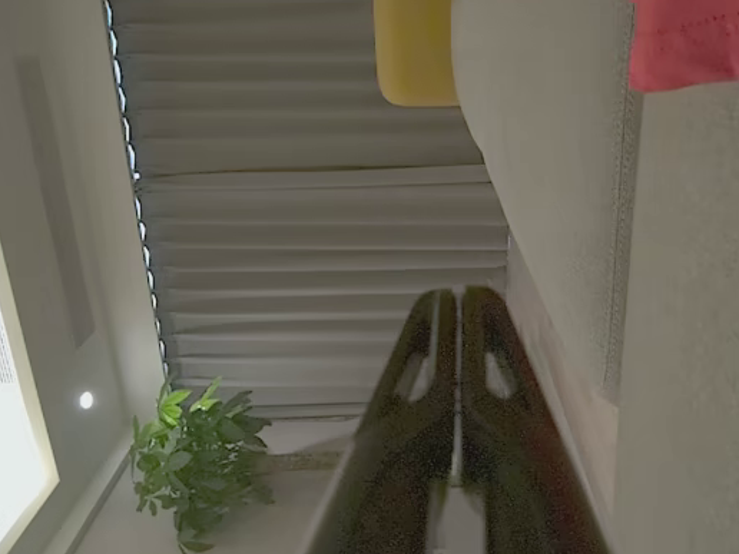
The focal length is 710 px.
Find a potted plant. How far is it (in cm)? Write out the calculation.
Pixel: (199, 445)
Endpoints: (196, 398), (205, 549)
Size in pixels = √((205 - 196)² + (549 - 398)²) = 151 px
Actual size ≈ 73.9 cm
Distance from the camera = focal length · actual size / size in pixels = 710 · 73.9 / 151 = 347.5 cm
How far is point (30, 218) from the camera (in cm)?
340.2
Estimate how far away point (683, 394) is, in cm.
30.2
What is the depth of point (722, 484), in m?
0.26
